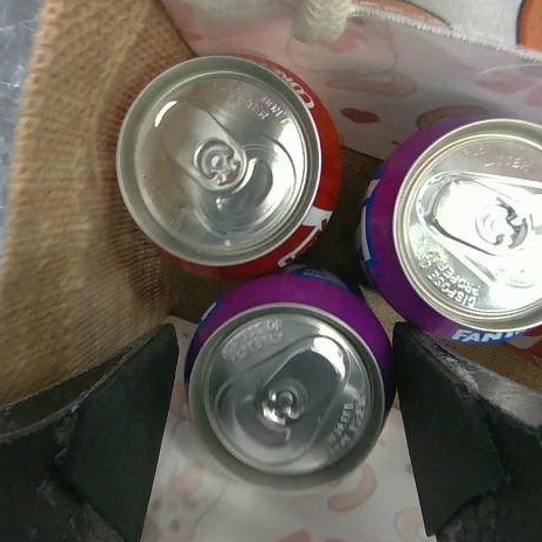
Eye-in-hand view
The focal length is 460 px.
Camera-to-purple Fanta can @ <291, 381> range (centimetres)?

12.0 cm

Quick check: width of the red can @ <229, 161> (centimetres)?

5.9 cm

For my lab report, what is the width of the purple Fanta can @ <291, 381> (centimetres)?

5.7 cm

